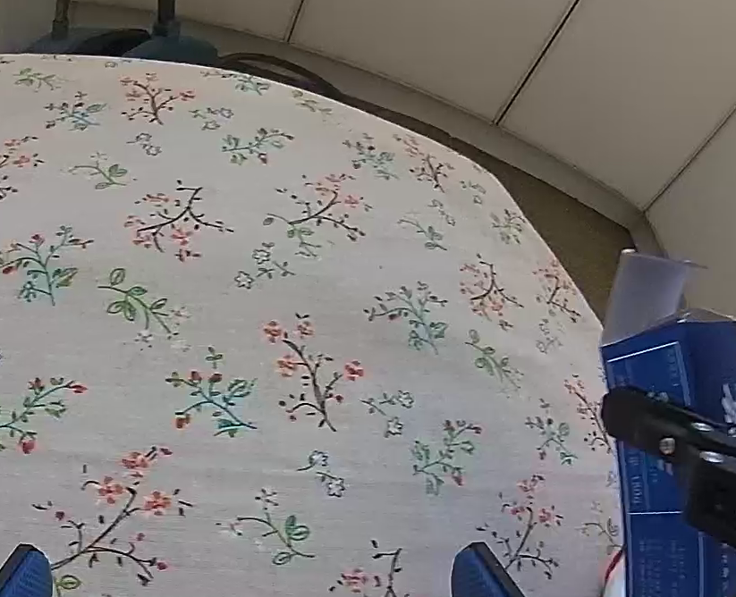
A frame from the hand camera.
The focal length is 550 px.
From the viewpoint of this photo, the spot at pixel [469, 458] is 27.3 cm away.
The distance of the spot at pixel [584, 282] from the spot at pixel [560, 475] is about 72.5 cm.
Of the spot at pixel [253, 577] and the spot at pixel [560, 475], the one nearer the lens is the spot at pixel [253, 577].
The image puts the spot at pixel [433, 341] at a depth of 30.8 cm.
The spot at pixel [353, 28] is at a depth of 85.9 cm.
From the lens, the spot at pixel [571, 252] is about 99.0 cm away.
